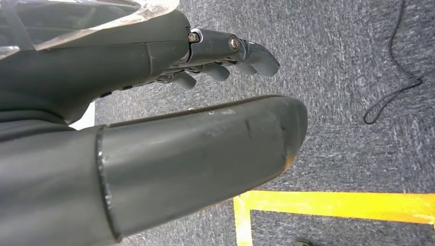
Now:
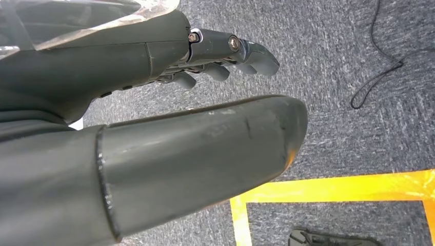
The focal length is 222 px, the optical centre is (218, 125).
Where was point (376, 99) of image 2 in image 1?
[390, 115]
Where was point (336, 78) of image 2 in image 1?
[350, 90]
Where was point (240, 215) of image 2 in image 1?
[243, 221]
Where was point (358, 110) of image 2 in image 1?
[371, 125]
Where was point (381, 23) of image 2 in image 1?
[402, 37]
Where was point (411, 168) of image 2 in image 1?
[424, 190]
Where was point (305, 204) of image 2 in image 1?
[310, 217]
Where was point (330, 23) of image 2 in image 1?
[347, 34]
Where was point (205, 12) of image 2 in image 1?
[220, 14]
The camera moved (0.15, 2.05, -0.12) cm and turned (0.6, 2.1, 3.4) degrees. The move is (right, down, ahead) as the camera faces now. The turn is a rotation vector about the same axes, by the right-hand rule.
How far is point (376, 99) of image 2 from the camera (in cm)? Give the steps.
In image 1: (390, 115)
Lens distortion: small
With the camera's turn undone = (390, 115) rotated by (-0.6, -2.1, -3.4) degrees = (376, 108)
Shift in y = 108 - 99 = 9 px, too small to triangulate
Estimated depth: about 48.4 cm
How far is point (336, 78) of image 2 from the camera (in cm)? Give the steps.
In image 1: (350, 90)
Lens distortion: small
With the camera's turn undone = (350, 90) rotated by (-0.6, -2.1, -3.4) degrees = (337, 86)
Shift in y = 86 - 78 = 8 px, too small to triangulate
Estimated depth: about 52.7 cm
